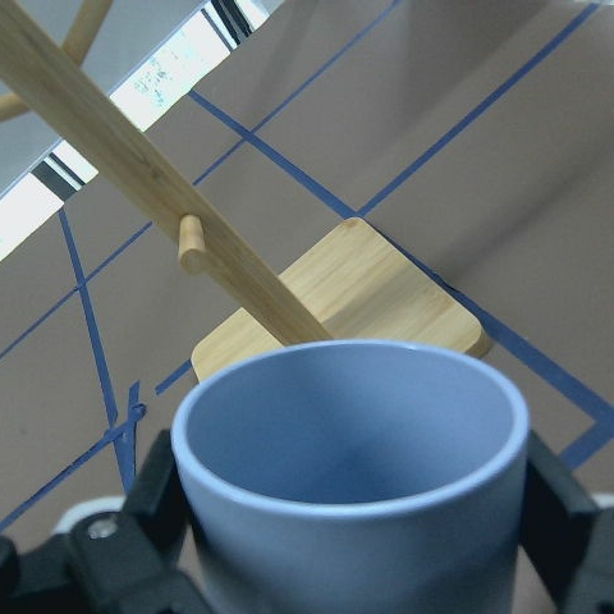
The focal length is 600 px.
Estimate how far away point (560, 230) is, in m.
0.33
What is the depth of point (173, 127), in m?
0.76
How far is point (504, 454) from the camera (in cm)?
11.3
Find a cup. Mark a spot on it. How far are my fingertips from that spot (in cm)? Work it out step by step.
Where the fingertips would meet: pixel (346, 450), depth ≈ 15.9 cm
Cup: pixel (353, 470), depth ≈ 17.3 cm
Ahead = object depth - fingertip depth = 17.3 - 15.9 = 1.4 cm
Right of the fingertips ≈ 0.3 cm
Down from the fingertips ≈ 0.9 cm
Total distance = √(ahead² + right² + down²) = √(1.4² + 0.3² + 0.9²) = 1.7 cm
